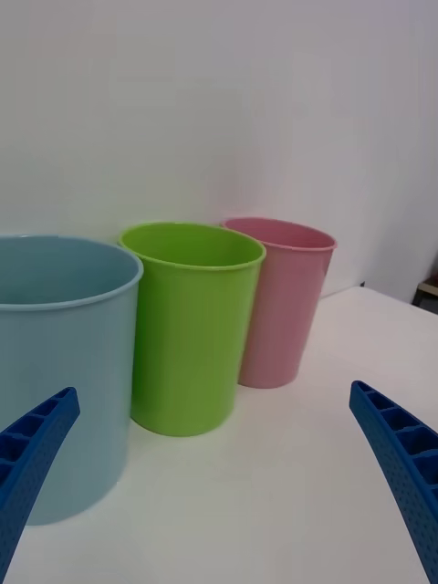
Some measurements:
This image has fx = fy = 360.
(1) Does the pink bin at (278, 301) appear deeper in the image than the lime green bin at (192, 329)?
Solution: yes
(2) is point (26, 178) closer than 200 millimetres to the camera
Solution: no
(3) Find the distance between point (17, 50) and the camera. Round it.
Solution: about 30 centimetres
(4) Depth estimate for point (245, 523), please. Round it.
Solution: about 34 centimetres
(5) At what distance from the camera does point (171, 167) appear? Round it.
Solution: about 45 centimetres
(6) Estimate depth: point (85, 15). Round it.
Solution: about 33 centimetres
